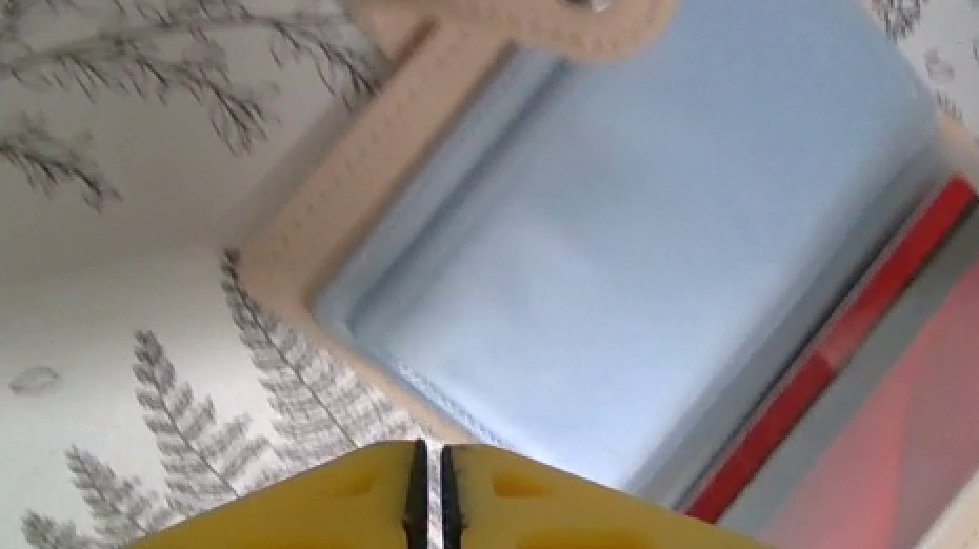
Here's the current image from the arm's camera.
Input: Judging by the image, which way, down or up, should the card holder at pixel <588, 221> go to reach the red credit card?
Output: down
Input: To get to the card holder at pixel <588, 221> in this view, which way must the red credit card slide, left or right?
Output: left
